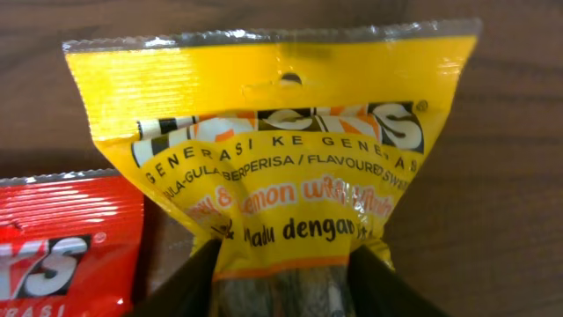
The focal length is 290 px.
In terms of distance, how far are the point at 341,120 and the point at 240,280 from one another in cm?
5.1

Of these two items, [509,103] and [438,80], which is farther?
[509,103]

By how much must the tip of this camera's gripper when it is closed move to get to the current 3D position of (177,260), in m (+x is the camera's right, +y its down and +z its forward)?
(-0.038, 0.004, 0.013)

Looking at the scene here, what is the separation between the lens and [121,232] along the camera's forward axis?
99 millimetres

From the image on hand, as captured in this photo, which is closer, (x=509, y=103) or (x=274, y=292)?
(x=274, y=292)

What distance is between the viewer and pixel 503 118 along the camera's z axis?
0.376ft

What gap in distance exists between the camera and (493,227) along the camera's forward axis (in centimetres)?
10.6

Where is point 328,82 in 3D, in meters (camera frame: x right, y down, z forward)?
(0.014, -0.021, 0.082)

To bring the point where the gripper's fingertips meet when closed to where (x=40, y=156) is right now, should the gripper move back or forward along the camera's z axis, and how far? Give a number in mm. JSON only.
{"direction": "forward", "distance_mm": 24}

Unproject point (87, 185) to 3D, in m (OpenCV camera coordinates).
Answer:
(-0.068, 0.010, 0.100)

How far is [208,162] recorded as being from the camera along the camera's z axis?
0.080 metres

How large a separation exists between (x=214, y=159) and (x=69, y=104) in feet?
0.285

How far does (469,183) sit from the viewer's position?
0.360ft

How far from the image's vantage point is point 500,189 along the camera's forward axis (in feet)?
0.357

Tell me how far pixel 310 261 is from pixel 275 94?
1.83 inches

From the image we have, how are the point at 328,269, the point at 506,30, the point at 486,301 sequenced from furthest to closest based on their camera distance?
the point at 506,30
the point at 486,301
the point at 328,269

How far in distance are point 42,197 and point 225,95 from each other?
0.075 metres

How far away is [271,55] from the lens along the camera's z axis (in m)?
0.079

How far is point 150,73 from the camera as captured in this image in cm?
7.9

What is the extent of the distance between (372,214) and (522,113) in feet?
0.294

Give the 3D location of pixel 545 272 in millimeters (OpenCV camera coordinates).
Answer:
(97, 42, 103)

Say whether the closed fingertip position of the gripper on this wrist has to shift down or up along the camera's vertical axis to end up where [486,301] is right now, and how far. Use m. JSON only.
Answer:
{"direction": "down", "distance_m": 0.017}

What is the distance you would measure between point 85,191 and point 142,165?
34 millimetres

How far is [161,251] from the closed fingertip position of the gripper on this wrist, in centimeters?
4.7

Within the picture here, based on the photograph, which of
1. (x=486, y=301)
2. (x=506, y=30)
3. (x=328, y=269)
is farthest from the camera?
(x=506, y=30)

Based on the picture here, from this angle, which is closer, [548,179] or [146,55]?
[146,55]

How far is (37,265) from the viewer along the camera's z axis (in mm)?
90
